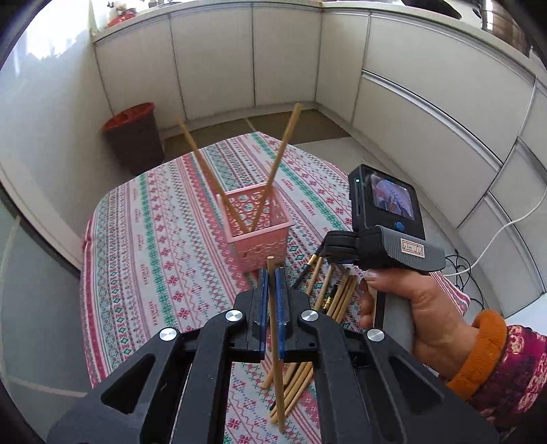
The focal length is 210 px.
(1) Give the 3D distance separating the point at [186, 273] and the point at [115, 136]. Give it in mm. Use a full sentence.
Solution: The segment joining the point at [186, 273] and the point at [115, 136] has a length of 795 mm.
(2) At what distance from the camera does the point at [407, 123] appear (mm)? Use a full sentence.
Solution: From where the picture was taken, the point at [407, 123] is about 638 mm away.
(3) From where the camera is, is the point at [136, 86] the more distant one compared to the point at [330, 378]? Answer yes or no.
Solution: yes
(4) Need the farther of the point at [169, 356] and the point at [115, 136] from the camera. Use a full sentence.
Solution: Checking the point at [169, 356] against the point at [115, 136], the farther from the camera turns out to be the point at [115, 136].
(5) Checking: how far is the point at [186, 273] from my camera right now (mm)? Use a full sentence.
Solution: In camera coordinates, the point at [186, 273] has a depth of 302 mm.
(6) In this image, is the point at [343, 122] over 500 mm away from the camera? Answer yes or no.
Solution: yes
